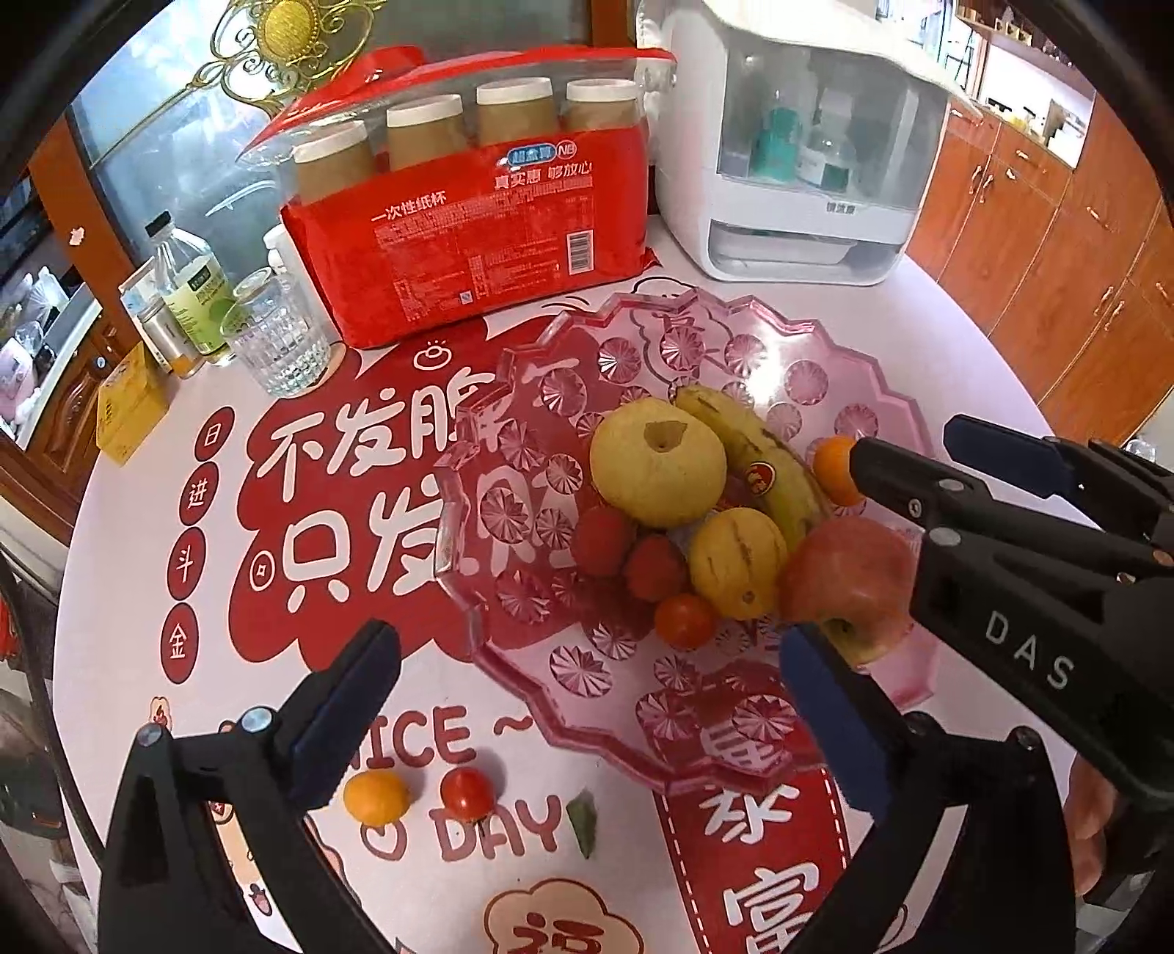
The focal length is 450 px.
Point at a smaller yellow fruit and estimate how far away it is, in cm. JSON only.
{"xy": [738, 561], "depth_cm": 19.0}
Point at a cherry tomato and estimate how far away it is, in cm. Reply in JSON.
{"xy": [683, 620], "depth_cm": 19.9}
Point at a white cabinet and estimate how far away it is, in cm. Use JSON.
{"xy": [800, 147], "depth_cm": 25.3}
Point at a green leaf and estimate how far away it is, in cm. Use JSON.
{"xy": [583, 820], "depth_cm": 18.2}
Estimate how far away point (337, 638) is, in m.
0.23
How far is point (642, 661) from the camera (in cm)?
19.8
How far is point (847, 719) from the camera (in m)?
0.07
